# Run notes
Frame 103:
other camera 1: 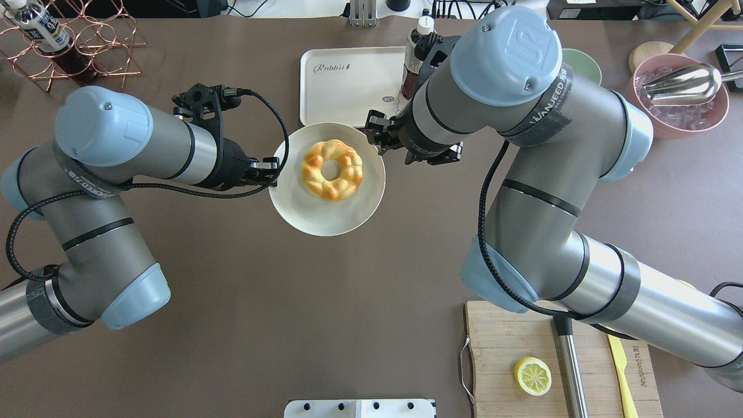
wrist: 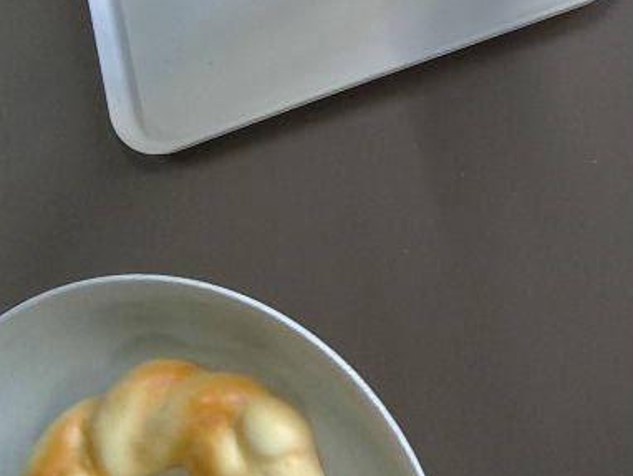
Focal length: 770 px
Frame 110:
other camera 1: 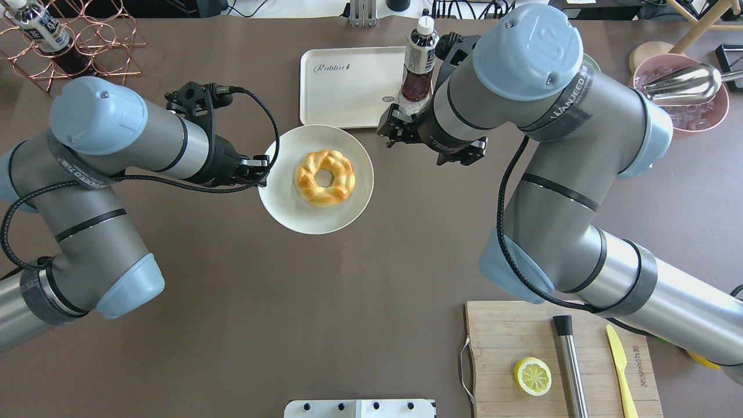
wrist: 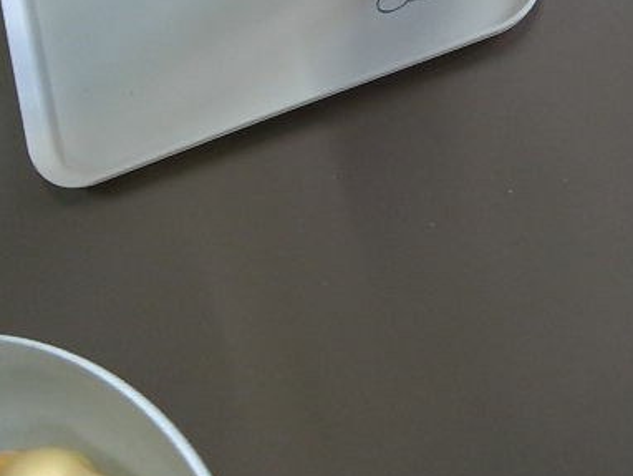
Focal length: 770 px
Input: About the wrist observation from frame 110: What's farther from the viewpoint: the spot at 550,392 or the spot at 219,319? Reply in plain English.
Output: My answer is the spot at 219,319.
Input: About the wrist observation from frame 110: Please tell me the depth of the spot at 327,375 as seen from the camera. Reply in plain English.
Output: The depth is 15.6 inches.
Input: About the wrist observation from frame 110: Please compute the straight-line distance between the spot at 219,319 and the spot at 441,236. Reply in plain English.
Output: Looks like 5.0 inches.
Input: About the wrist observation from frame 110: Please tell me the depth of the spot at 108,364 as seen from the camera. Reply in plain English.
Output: It's about 17.2 inches away.
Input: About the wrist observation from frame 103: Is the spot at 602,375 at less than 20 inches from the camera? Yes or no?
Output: Yes.
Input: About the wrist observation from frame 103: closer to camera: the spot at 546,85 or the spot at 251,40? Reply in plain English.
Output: The spot at 546,85 is the nearer one.
